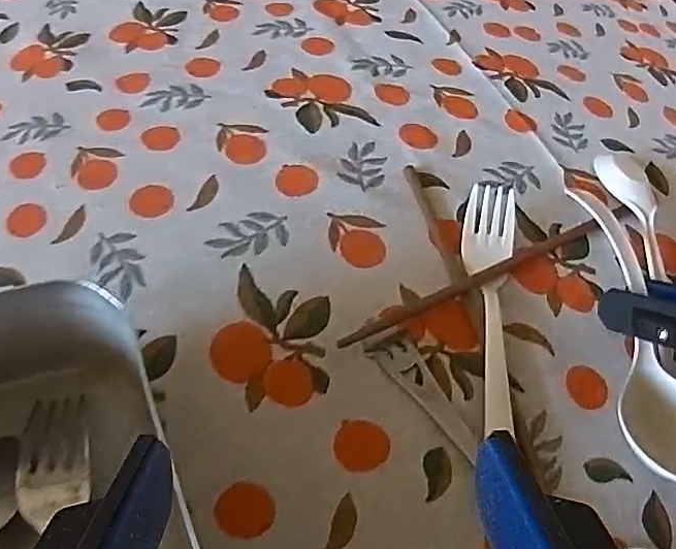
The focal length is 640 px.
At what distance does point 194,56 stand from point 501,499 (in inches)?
13.00

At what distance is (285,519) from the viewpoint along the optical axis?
0.681ft

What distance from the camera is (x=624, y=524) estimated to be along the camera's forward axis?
215 mm

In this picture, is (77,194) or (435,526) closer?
(435,526)

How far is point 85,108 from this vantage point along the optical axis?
325 millimetres

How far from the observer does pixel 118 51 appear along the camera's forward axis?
0.36 meters

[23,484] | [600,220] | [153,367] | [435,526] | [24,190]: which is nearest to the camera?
[23,484]

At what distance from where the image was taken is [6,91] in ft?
1.08

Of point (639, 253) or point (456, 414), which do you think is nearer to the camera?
point (456, 414)

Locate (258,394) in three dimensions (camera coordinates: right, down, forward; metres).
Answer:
(-0.030, 0.045, 0.236)

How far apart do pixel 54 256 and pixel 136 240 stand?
0.127ft

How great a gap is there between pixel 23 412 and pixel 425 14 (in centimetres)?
36.3

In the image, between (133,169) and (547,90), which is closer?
(133,169)

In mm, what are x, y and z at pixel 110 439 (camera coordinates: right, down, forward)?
(-82, 60, 215)

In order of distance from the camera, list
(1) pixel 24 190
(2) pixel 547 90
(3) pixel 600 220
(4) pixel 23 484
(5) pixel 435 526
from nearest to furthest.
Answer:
(4) pixel 23 484 → (5) pixel 435 526 → (1) pixel 24 190 → (3) pixel 600 220 → (2) pixel 547 90

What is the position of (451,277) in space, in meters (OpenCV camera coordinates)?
(0.051, 0.001, 0.280)

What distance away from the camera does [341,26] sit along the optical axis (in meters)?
0.40

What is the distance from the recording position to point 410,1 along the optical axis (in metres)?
0.43

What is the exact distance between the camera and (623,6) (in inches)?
19.27

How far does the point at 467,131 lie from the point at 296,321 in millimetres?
159

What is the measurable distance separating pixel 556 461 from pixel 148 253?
0.19 metres

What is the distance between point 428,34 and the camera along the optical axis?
405mm

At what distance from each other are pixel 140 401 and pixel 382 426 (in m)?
0.09
